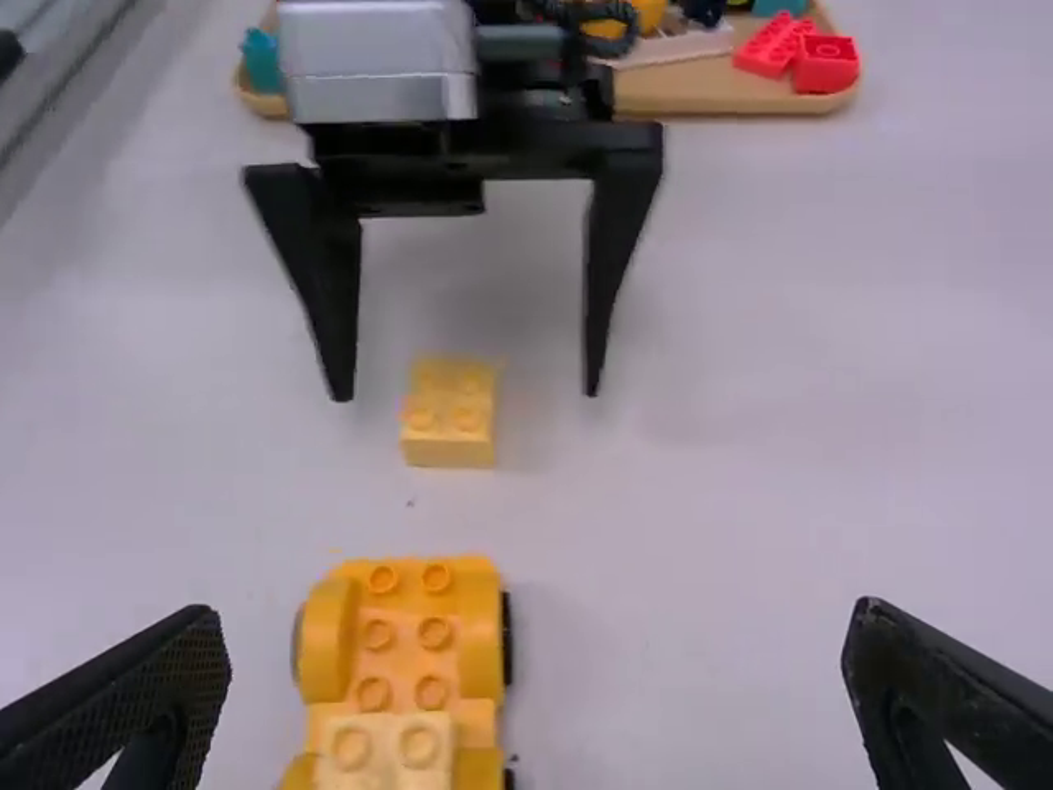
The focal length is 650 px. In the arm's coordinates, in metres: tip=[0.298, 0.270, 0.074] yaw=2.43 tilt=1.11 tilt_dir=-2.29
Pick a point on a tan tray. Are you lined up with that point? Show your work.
Tan tray: at (708, 92)
Going straight down, the gripper lands at: (533, 765)
Error right in the image ≈ 0.109 m
Error up in the image ≈ 0.357 m
Image right, in the arm's axes = (cos(yaw), sin(yaw)) = (cos(2.43), sin(2.43)) = (-0.757, 0.653)
Image up, in the arm's axes = (-sin(yaw), cos(yaw)) = (-0.653, -0.757)
Move = error right × image right + error up × image up = 0.109 × (-0.757, 0.653) + 0.357 × (-0.653, -0.757) = (-0.316, -0.199) m
Target = tip + move = (0.298, 0.270) + (-0.316, -0.199) = (-0.018, 0.071) m
Length of the move = √((-0.316)² + (-0.199)²) = 0.373 m
Lined up (within 0.02 m)? 0.373 ≥ 0.02, so no
